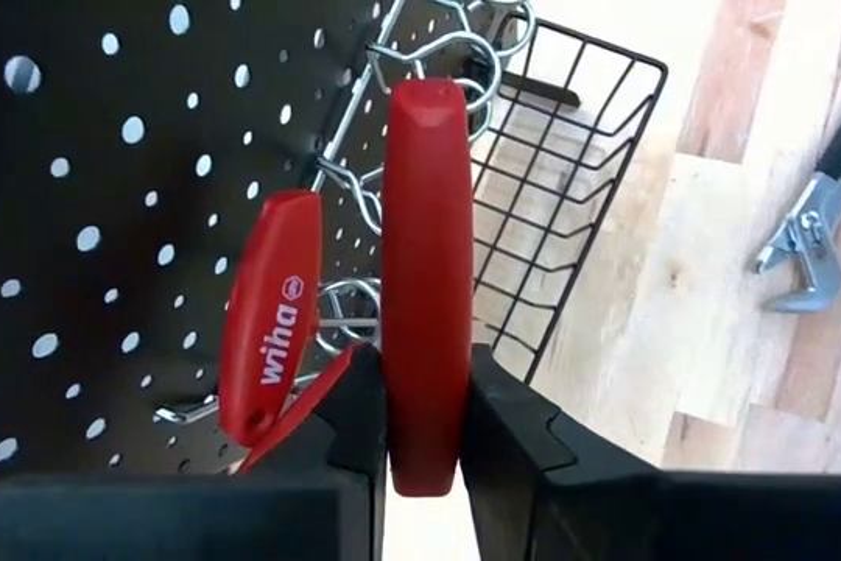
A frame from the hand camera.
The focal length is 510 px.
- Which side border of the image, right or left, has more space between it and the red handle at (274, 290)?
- Right
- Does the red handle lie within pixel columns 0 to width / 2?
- Yes
